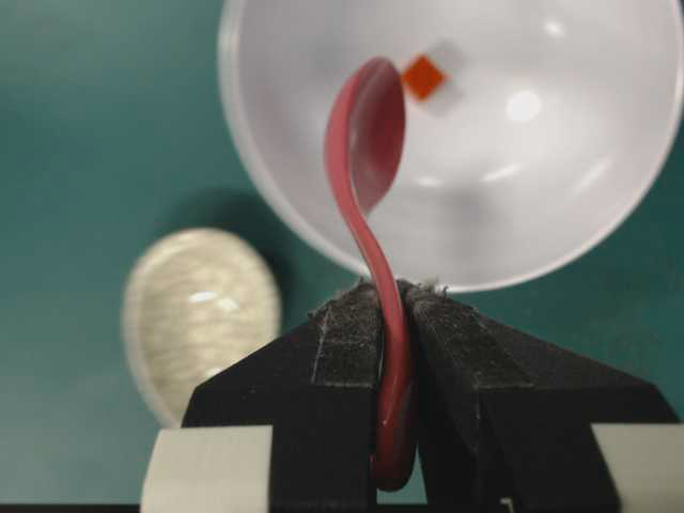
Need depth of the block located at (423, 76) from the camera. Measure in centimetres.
I'd estimate 27.6 cm.

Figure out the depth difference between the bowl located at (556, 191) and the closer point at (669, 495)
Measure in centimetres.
My estimate is 19.3 cm.

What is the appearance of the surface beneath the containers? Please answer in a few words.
A plain, dark teal-green surface

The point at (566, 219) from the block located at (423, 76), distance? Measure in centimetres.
roughly 8.0 cm

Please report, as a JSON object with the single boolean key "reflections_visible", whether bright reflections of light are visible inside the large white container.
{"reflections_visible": true}

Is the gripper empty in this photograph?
No, the gripper is holding a red spoon.

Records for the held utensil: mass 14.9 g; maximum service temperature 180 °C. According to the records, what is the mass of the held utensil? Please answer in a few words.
14.9 g

